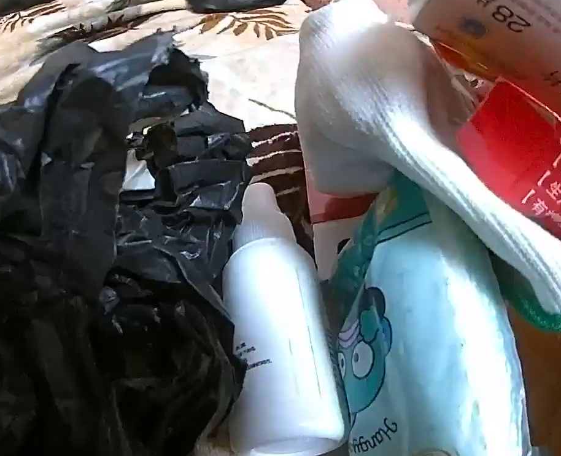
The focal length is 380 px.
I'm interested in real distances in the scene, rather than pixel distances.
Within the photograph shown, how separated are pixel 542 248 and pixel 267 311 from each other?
0.064 m

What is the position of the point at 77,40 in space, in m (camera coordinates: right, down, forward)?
(-0.199, -0.204, 0.317)

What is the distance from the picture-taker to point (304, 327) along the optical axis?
0.085 metres

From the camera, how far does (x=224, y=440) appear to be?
0.086 metres

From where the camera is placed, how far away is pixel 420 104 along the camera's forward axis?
0.085 meters

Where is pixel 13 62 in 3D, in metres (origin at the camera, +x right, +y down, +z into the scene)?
(-0.276, -0.194, 0.304)

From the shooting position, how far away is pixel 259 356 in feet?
0.260

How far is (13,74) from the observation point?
0.284 metres

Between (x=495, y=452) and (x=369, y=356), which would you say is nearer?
(x=495, y=452)

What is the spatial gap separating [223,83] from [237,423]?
0.187 meters

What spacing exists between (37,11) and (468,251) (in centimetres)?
55.9

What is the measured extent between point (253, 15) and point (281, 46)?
0.099 m

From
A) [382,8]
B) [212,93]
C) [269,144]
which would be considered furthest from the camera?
[382,8]

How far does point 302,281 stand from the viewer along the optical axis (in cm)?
9.5

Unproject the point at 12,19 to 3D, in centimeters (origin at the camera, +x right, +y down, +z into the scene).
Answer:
(-35.6, -31.5, 37.3)

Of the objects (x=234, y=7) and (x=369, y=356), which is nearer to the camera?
(x=369, y=356)

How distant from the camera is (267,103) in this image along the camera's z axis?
0.673 feet

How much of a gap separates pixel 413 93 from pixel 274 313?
63 mm

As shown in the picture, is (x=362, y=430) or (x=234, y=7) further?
(x=234, y=7)

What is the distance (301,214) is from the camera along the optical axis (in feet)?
0.475

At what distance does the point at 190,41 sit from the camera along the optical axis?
290mm

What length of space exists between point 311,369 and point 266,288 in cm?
2.3

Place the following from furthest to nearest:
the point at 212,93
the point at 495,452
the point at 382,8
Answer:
the point at 382,8, the point at 212,93, the point at 495,452
